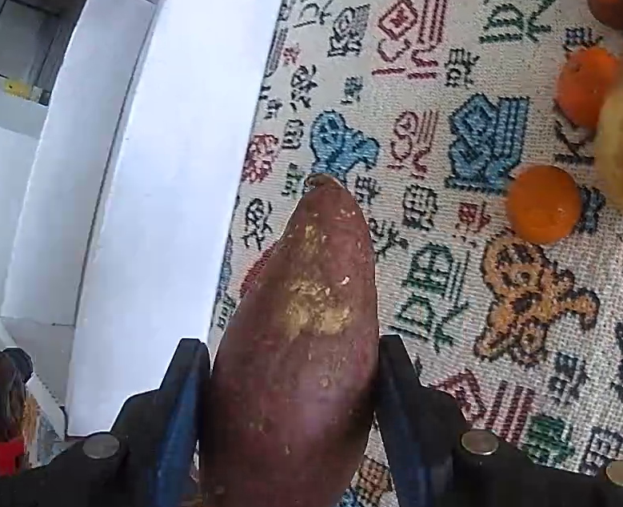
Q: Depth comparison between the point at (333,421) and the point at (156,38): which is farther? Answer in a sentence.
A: The point at (156,38), it's more distant.
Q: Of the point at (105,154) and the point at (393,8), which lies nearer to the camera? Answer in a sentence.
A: The point at (393,8) is the nearer one.
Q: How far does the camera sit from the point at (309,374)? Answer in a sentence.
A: The point at (309,374) sits about 100 mm away.
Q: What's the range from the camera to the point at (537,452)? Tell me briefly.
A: 175 mm or so.
